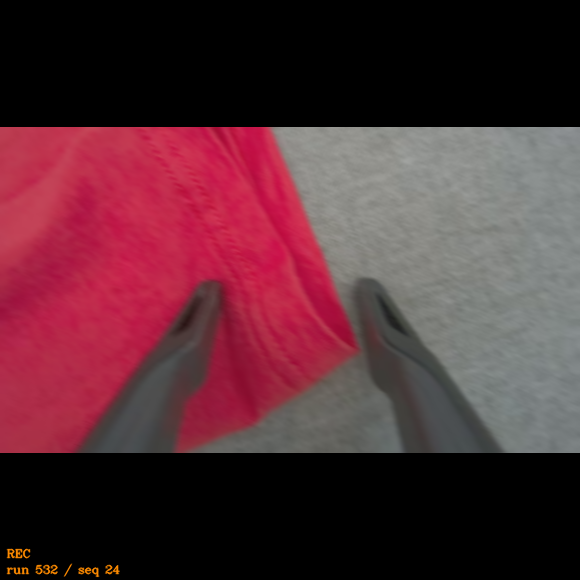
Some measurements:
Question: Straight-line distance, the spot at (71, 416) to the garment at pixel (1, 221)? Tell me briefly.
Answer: Just about 6.4 centimetres.

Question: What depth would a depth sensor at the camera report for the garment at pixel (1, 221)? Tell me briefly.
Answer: Approximately 10.3 centimetres.

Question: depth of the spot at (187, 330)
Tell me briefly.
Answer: Around 8.4 centimetres.

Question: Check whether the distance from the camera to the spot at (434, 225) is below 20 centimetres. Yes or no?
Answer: Yes

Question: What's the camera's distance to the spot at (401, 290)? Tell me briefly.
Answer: Estimated at 10.1 centimetres.

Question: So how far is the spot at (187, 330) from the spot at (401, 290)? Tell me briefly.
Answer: Just about 6.0 centimetres.

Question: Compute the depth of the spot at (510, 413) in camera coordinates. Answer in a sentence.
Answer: It's roughly 9.6 centimetres from the lens.

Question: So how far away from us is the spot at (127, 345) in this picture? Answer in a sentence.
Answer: Its depth is about 10.1 centimetres.

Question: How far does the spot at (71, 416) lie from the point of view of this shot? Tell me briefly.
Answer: Approximately 9.9 centimetres.

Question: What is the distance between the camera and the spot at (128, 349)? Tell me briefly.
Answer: Looks like 10.1 centimetres.

